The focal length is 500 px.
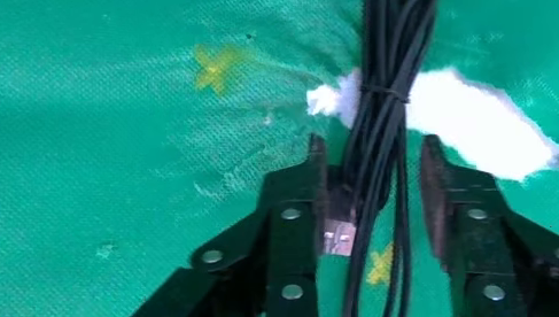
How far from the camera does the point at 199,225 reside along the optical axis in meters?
0.19

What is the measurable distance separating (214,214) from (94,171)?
0.143 ft

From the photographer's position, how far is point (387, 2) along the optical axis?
16.9 cm

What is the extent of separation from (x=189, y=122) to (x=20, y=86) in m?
0.06

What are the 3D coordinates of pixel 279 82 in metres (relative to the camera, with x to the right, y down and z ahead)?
(0.000, -0.028, 0.183)

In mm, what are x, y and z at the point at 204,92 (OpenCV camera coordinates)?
(-26, -24, 185)

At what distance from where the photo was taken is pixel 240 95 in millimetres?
184

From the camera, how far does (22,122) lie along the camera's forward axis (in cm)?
18.0

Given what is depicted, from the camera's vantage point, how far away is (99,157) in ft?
0.60

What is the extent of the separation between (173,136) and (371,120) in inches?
2.86

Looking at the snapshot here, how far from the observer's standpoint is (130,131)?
0.605ft

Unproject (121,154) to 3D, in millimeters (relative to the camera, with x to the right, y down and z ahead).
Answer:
(-55, -2, 184)

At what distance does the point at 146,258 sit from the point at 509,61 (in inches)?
6.21

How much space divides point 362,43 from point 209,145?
0.07m

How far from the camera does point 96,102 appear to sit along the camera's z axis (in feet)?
0.60

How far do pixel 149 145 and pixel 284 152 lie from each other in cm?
4.8

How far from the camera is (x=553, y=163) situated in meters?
0.19

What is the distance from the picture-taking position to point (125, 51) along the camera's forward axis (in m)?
0.18
